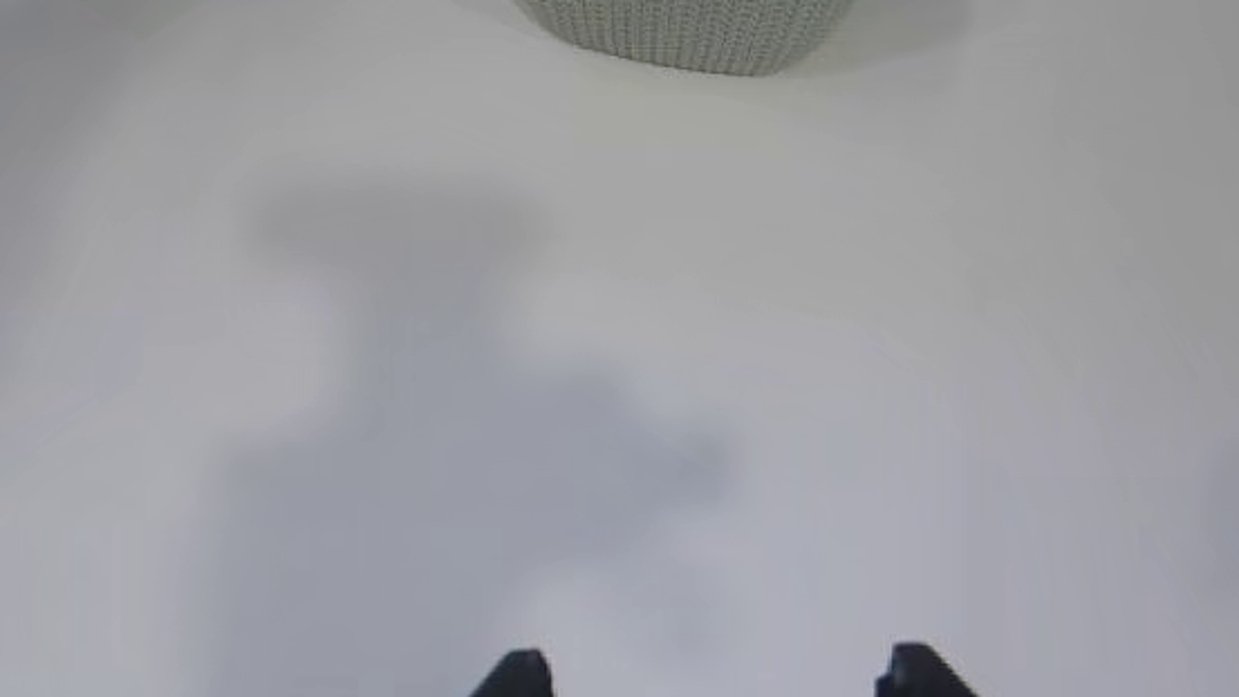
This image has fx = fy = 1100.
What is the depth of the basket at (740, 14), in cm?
42.3
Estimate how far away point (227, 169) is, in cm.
41.5
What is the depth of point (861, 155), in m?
0.447
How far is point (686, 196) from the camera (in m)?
0.434
